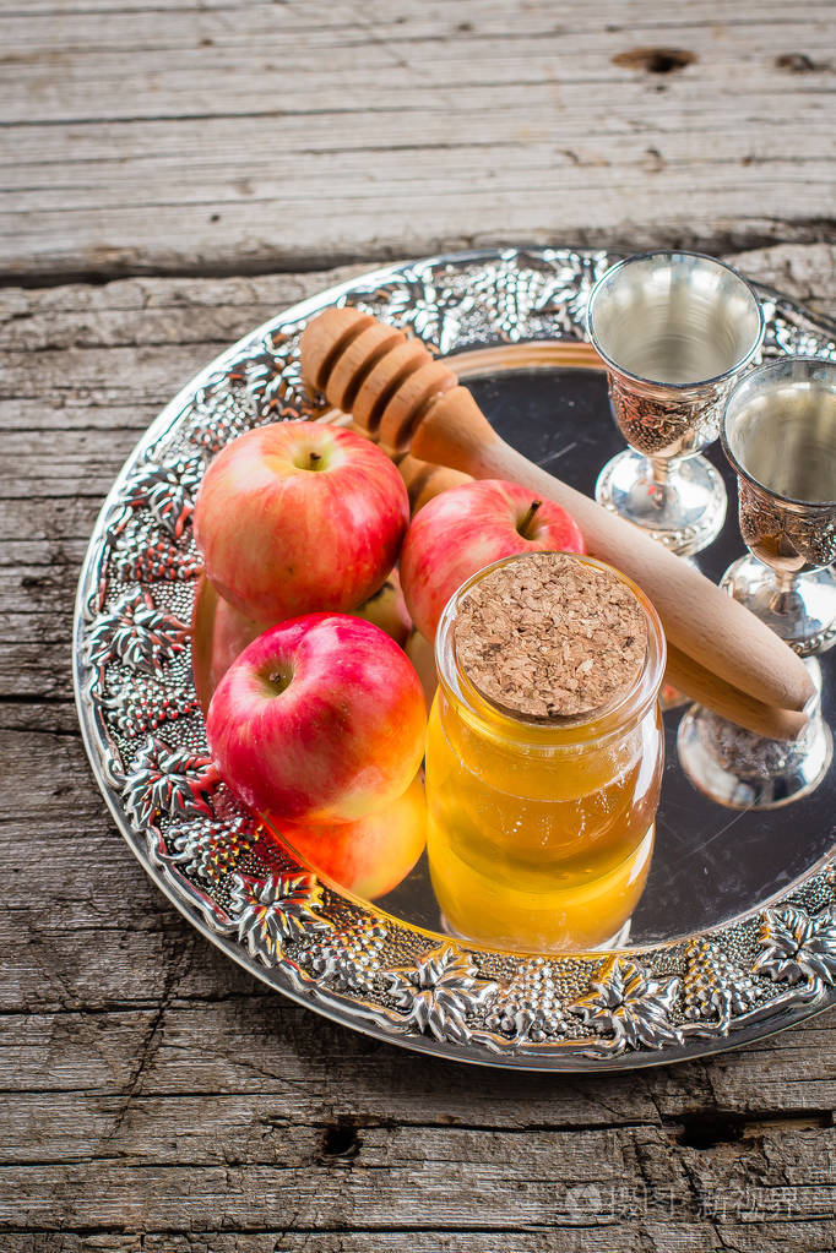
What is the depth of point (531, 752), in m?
0.58
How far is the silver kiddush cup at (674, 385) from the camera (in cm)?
64.1
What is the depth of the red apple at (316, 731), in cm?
58.8
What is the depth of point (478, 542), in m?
0.61
